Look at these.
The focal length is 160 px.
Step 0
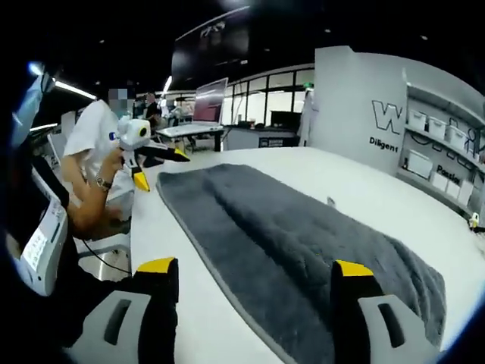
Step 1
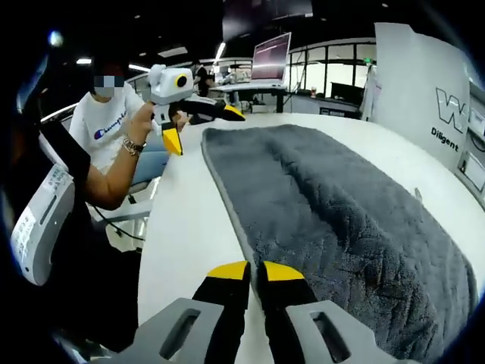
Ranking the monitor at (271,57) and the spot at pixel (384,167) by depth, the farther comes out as the monitor at (271,57).
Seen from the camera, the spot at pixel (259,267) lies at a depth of 11.2 centimetres.
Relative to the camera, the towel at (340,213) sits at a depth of 14.1 centimetres.
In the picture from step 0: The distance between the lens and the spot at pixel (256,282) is 16.5 centimetres.
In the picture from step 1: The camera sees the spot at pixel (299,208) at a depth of 16.3 centimetres.
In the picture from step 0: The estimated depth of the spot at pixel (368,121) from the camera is 187.4 centimetres.
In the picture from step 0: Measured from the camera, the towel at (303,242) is 22.7 centimetres away.
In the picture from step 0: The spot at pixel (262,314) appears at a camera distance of 12.7 centimetres.
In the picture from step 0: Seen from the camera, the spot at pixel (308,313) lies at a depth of 12.3 centimetres.
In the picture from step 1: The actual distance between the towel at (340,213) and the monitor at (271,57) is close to 71.3 centimetres.
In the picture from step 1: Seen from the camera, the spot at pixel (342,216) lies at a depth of 13.8 centimetres.
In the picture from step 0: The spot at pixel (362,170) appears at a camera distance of 72.9 centimetres.
